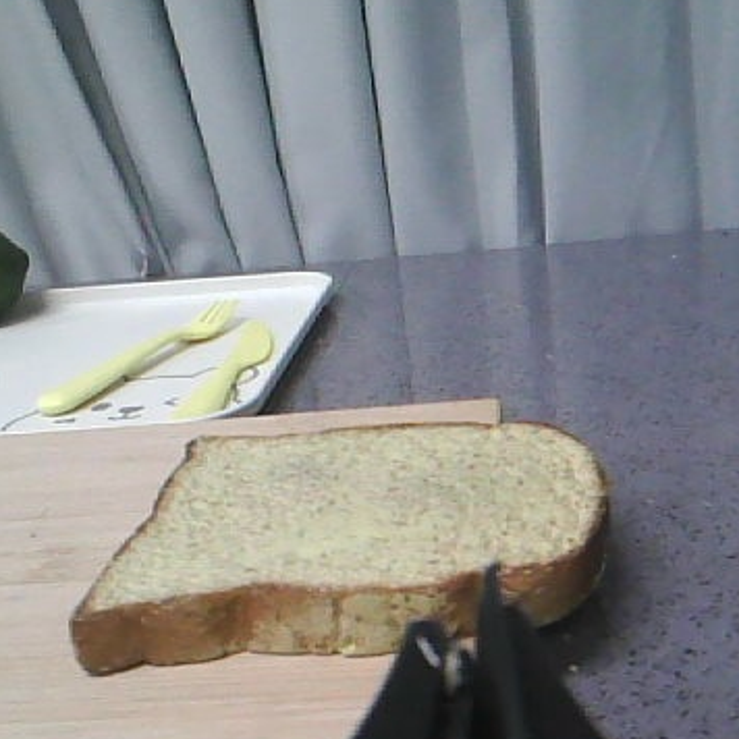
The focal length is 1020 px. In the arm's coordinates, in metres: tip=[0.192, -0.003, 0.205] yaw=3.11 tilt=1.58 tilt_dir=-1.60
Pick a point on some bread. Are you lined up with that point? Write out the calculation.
Bread: pixel (364, 536)
Going straight down, the gripper lands: below the image
Gap right in the image ≈ -0.036 m
Gap up in the image ≈ 0.161 m
Image right, in the arm's axes = (cos(yaw), sin(yaw)) = (cos(3.11), sin(3.11)) = (-1.000, 0.032)
Image up, in the arm's axes = (-sin(yaw), cos(yaw)) = (-0.032, -1.000)
Move = gap right · image right + gap up · image up = -0.036 · (-1.000, 0.032) + 0.161 · (-0.032, -1.000) = (0.031, -0.162) m
Goal = tip + move = (0.192, -0.003) + (0.031, -0.162) = (0.223, -0.165) m
Distance to move = √(0.031² + (-0.162)²) = 0.165 m
Lined up (within 0.02 m)? 0.165 ≥ 0.02, so no
